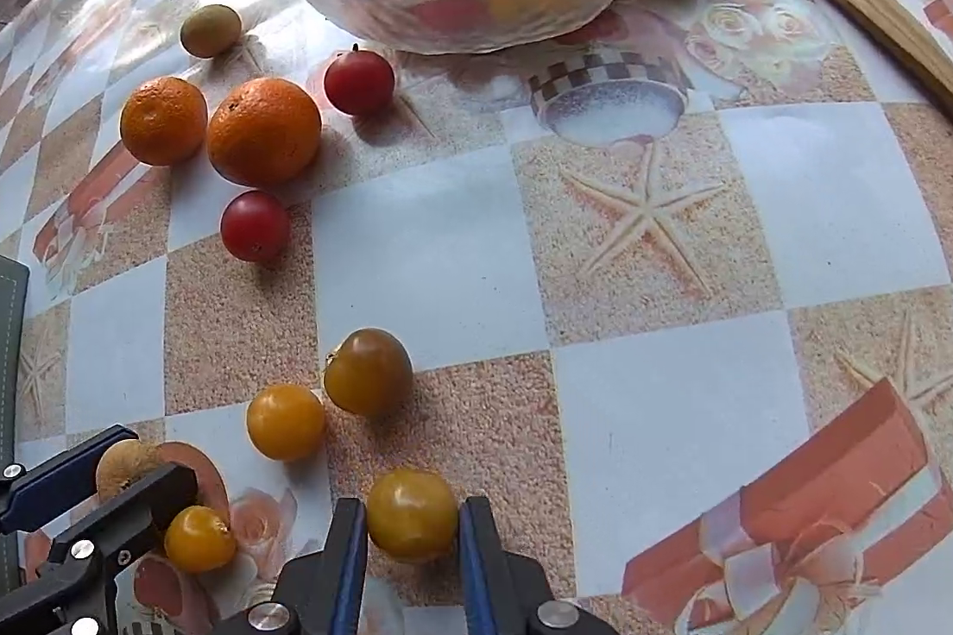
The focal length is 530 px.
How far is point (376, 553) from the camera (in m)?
0.141
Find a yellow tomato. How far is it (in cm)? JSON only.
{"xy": [198, 542], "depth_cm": 14.6}
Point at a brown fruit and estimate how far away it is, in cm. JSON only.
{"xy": [367, 379], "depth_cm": 12.9}
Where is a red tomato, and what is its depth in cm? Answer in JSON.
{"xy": [256, 227], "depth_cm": 15.1}
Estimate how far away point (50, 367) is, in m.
0.206
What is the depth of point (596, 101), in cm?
13.7
